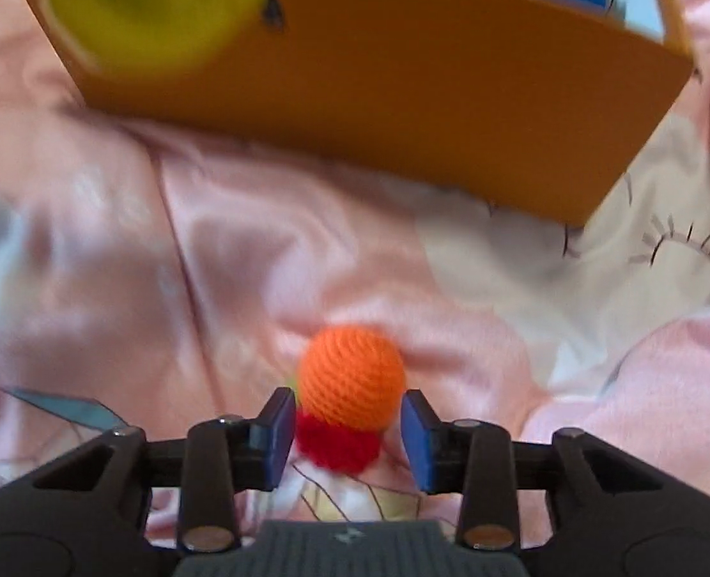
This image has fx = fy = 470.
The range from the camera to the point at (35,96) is 0.240 m.
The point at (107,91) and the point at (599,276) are 0.284 m apart.
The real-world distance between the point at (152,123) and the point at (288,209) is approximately 0.108 m.
